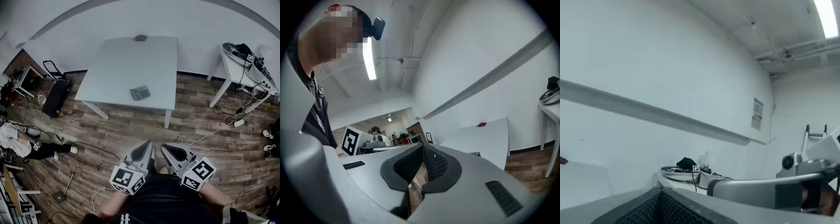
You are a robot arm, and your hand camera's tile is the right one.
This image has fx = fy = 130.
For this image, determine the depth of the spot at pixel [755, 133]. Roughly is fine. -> About 2.2 metres.
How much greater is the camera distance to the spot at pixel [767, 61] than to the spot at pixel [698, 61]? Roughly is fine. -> About 0.8 metres.
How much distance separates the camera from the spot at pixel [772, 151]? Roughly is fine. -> About 2.5 metres.
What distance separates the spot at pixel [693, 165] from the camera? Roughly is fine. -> About 1.2 metres.
